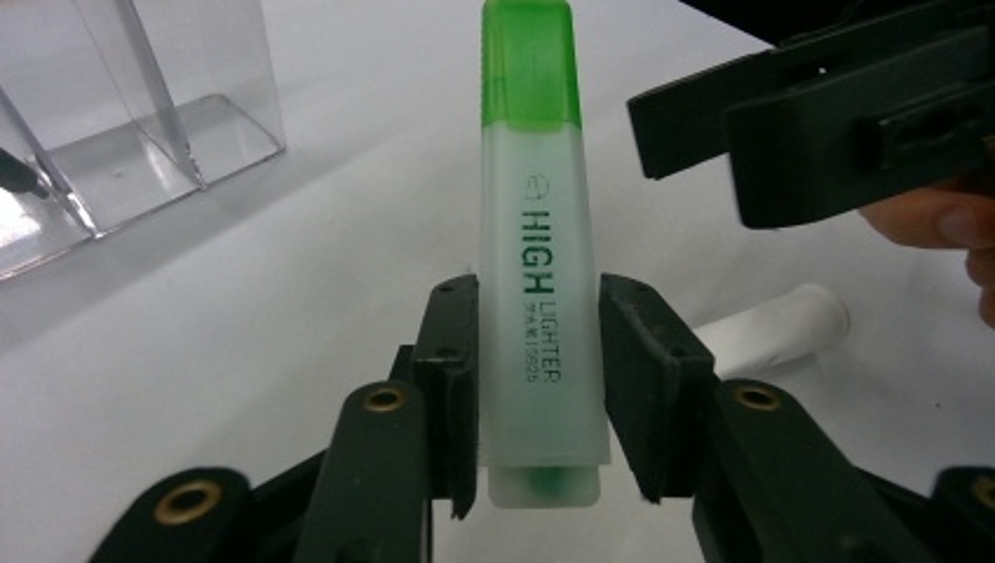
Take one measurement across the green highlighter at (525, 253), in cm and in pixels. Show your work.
Actual size ≈ 1.9 cm
Edge pixels: (482, 254), (590, 252)
Size in pixels = √((590 - 482)² + (254 - 252)²) = 108 px
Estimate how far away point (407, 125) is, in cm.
26.1
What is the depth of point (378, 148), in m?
0.25
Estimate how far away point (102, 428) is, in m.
0.15
